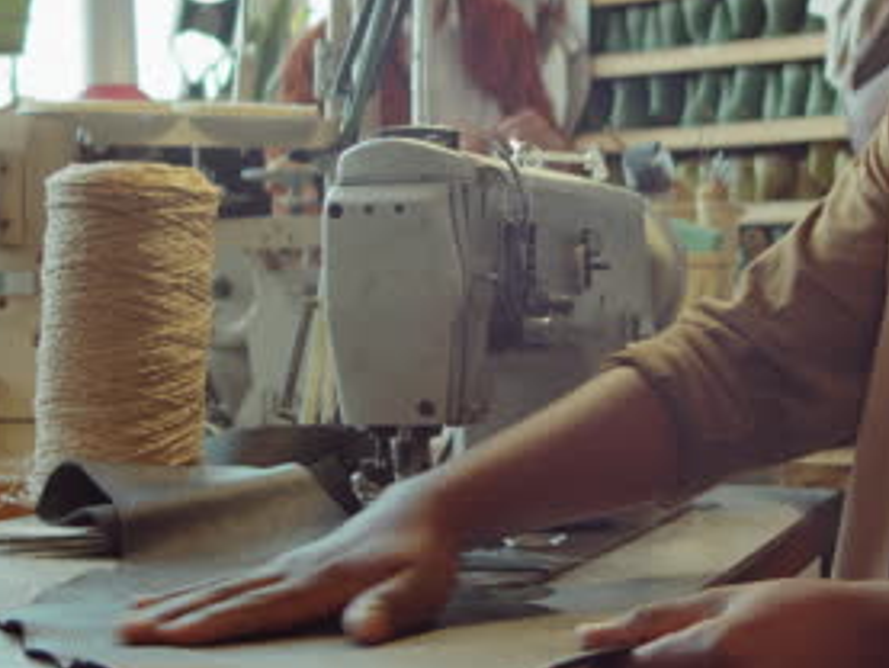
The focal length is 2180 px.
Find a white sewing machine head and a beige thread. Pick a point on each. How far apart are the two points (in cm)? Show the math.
White sewing machine head: pixel (479, 287), depth ≈ 163.7 cm
Beige thread: pixel (123, 316), depth ≈ 176.3 cm
Gap in the image plane ≈ 30.4 cm
Depth gap = 176.3 − 163.7 = 12.6 cm
Straight-line distance = √(gap in the image plane² + depth gap²) = √(30.4² + 12.6²) = 32.9 cm
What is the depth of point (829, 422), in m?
1.588
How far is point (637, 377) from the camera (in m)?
1.514
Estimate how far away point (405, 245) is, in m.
1.603
